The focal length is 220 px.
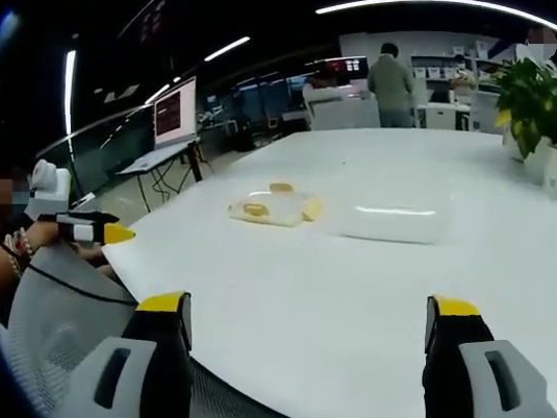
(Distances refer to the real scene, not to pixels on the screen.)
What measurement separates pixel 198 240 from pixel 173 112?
26.39 inches

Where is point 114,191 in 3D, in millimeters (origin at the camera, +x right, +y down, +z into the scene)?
(-3891, -362, 4113)

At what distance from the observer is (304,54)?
442.2cm

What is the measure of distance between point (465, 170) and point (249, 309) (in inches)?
22.80

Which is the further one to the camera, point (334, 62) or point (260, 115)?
point (260, 115)

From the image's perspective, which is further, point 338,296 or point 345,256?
point 345,256

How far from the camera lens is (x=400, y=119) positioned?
2.15 meters

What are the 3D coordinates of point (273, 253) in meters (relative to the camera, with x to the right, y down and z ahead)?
(-0.008, 0.067, 0.328)

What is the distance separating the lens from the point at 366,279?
23.8cm

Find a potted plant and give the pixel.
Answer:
[541,115]

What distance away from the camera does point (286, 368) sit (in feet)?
0.54

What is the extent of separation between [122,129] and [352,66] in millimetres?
5335

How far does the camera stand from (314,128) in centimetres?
150.5

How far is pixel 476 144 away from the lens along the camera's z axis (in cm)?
57.2

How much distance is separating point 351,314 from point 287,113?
5049 millimetres

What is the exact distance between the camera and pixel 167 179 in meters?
4.29

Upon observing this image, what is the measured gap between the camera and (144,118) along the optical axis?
4598 mm

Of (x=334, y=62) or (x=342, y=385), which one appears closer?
(x=342, y=385)

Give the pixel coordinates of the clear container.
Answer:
(393, 219)
